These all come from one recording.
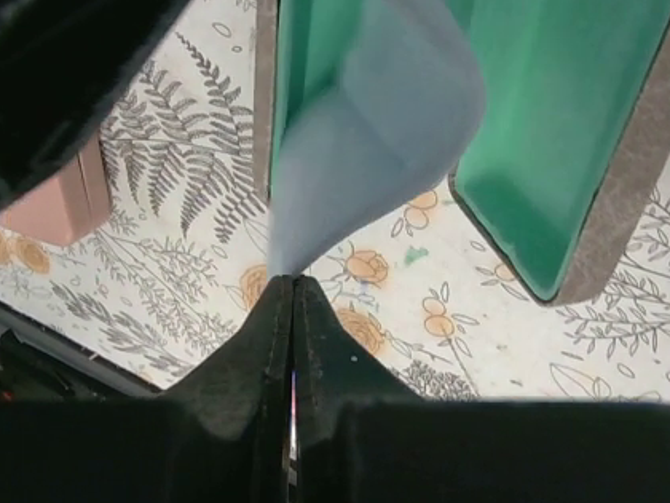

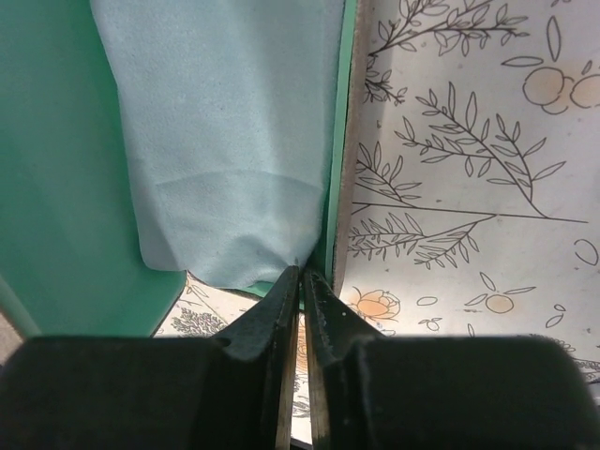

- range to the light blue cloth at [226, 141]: 12 cm
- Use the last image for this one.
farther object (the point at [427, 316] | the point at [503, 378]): the point at [427, 316]
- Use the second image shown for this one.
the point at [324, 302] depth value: 10 cm
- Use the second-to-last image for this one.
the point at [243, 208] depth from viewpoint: 28 cm
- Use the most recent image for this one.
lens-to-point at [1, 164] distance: 9 cm
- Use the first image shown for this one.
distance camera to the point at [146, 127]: 28 cm
